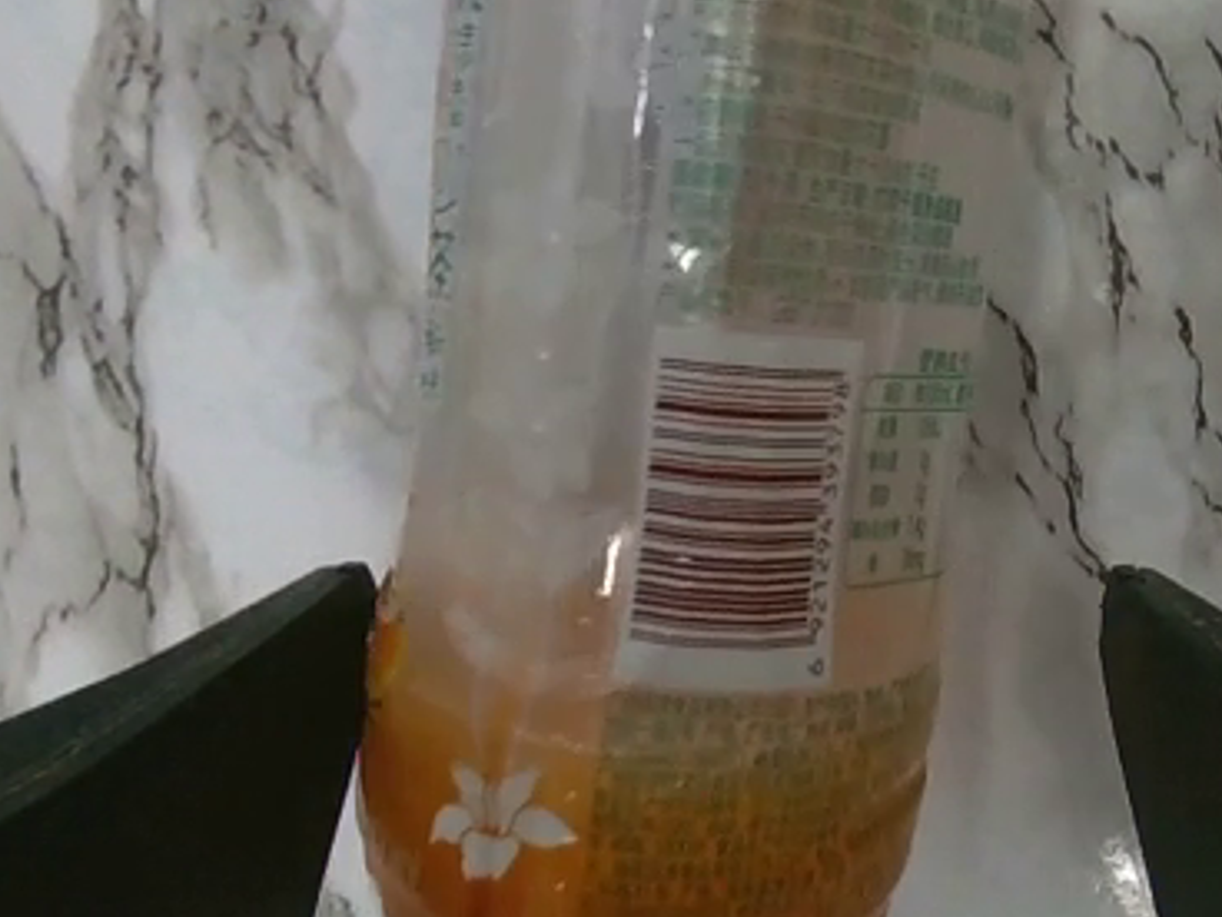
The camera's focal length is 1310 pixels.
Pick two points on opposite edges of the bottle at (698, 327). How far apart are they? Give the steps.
Real size ≈ 5.1 cm
Edges: (429, 302), (971, 354)
Size in pixels = √((971 - 429)² + (354 - 302)²) = 544 px
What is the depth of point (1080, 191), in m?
0.166
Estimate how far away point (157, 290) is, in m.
0.197
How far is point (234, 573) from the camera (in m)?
0.201
